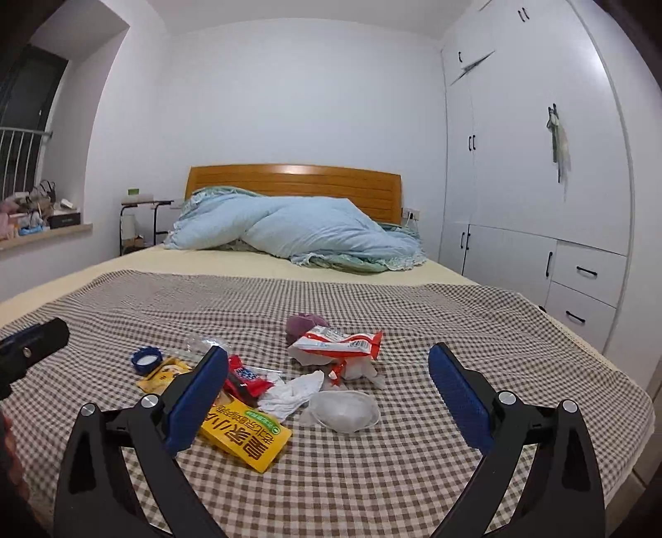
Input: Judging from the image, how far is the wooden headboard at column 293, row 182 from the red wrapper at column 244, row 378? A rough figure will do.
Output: The red wrapper at column 244, row 378 lies at a distance from the wooden headboard at column 293, row 182 of about 175 centimeters.
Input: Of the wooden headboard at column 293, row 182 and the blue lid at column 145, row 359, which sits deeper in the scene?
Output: Of the wooden headboard at column 293, row 182 and the blue lid at column 145, row 359, the one sitting further away is the wooden headboard.
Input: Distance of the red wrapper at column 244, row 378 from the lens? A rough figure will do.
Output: In this image, the depth of the red wrapper at column 244, row 378 is roughly 30 centimeters.
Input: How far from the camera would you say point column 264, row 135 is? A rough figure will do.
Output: Point column 264, row 135 lies at roughly 180 centimeters from the camera.
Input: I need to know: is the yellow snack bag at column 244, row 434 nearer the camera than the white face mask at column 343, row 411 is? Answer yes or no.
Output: Yes.
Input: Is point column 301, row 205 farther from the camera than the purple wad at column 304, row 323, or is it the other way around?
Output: Of point column 301, row 205 and the purple wad at column 304, row 323, the one sitting further away is point column 301, row 205.
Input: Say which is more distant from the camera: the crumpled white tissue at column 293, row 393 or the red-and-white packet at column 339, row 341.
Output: Of the crumpled white tissue at column 293, row 393 and the red-and-white packet at column 339, row 341, the more remote from the camera is the red-and-white packet.
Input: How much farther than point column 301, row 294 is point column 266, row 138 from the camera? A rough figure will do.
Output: The camera's distance to point column 266, row 138 is greater than its distance to point column 301, row 294 by 110 centimeters.
